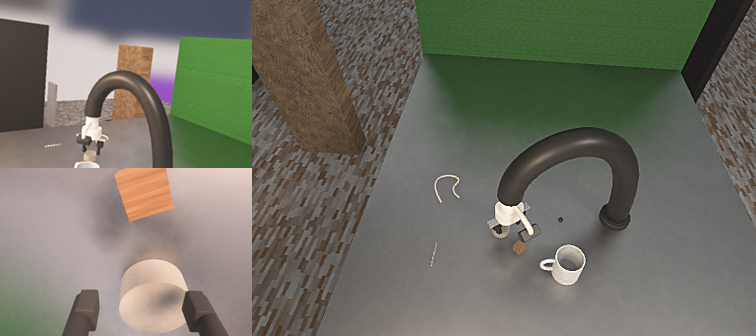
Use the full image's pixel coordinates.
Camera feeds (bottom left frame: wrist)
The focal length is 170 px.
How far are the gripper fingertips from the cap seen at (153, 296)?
1.6 cm.
